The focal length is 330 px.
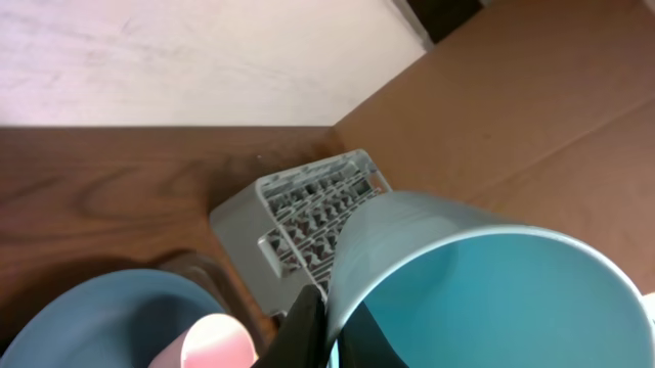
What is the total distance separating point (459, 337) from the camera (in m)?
0.12

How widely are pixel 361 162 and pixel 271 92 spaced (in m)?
0.33

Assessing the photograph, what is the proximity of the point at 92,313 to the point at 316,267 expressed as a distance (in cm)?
34.2

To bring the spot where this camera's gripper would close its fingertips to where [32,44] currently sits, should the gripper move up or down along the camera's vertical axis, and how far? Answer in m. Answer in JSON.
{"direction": "up", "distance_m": 0.156}

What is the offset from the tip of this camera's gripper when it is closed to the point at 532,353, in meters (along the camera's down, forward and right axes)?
(0.018, 0.006, 0.063)

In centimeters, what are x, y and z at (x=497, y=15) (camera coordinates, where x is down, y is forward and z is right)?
(-42.6, 83.2, 42.4)

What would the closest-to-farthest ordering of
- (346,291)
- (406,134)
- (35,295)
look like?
(346,291), (35,295), (406,134)

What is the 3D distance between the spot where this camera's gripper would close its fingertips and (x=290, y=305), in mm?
383

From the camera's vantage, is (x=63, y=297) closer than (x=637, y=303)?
No

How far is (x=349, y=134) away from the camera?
104.8 cm

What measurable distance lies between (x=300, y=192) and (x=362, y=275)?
24.14 inches

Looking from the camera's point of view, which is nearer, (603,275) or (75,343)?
(603,275)

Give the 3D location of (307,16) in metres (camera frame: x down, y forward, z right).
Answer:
(-0.243, 0.480, -0.033)

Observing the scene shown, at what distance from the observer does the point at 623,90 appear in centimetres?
75.3

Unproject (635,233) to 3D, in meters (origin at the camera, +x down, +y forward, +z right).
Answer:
(0.118, 0.788, 0.730)

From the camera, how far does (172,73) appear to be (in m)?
0.42

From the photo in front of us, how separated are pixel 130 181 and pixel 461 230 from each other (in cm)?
45.4

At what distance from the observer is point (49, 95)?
344mm

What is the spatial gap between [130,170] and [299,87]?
36.4 centimetres

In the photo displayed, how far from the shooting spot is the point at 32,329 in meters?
0.24

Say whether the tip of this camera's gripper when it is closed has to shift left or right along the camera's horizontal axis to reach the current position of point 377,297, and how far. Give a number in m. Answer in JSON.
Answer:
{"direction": "right", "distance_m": 0.022}

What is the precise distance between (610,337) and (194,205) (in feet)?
1.57

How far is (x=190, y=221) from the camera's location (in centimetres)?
46.1

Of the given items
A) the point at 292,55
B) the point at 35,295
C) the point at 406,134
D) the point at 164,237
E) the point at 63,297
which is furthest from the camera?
the point at 406,134

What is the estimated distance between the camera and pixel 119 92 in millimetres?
397

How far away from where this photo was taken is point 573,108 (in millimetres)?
798
